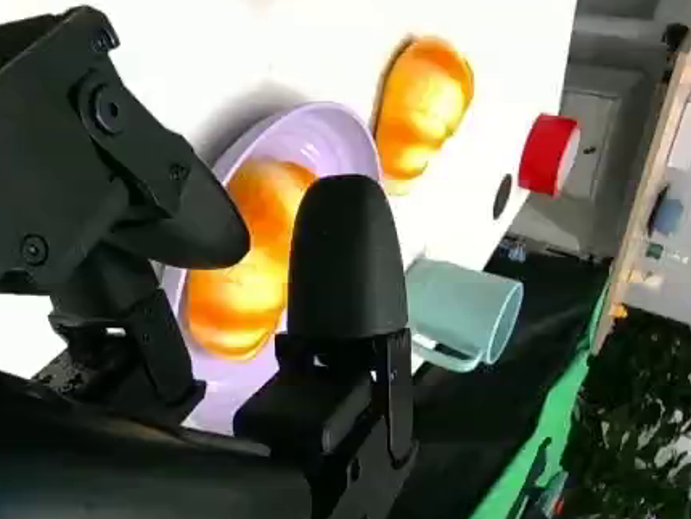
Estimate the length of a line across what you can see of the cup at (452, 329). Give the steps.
Actual size: about 9.1 cm
Edges: (442, 366), (469, 270)
Size in the image = sqrt((469 - 442)^2 + (366 - 270)^2) = 100 px
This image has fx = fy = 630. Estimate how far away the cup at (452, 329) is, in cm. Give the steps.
Depth = focal length * actual size / size in the image = 630 * 9.1 / 100 = 57.3 cm
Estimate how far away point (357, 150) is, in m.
0.39
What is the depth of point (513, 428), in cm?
101.3
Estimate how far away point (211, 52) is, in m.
0.28
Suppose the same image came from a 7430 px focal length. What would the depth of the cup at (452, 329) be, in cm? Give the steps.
Depth = focal length * actual size / size in the image = 7430 * 9.1 / 100 = 676.1 cm
